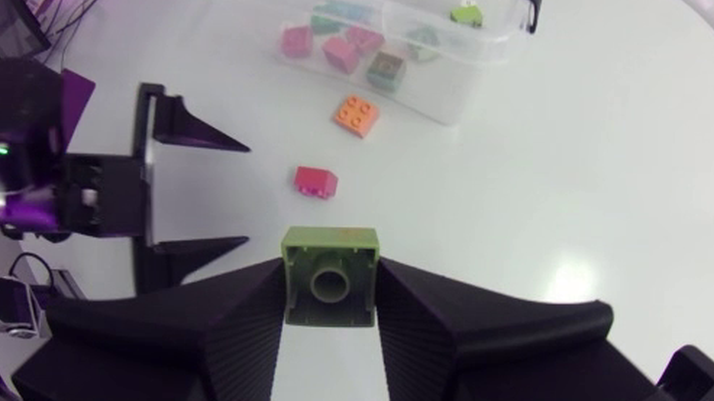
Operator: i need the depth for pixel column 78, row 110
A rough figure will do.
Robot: Approx. 46 cm.
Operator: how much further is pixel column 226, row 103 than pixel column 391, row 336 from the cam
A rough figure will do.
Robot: Approx. 29 cm.
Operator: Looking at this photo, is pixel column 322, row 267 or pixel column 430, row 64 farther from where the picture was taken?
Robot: Pixel column 430, row 64.
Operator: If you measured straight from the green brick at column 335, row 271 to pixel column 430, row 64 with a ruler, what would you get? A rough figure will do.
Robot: Approx. 30 cm.
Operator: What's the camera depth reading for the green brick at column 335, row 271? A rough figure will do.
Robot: Approx. 10 cm.
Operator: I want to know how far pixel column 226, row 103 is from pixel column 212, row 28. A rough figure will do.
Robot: Approx. 15 cm.
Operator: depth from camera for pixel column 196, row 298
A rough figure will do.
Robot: Approx. 6 cm.
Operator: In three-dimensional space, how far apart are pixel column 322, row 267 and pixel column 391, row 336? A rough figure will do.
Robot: Approx. 3 cm.
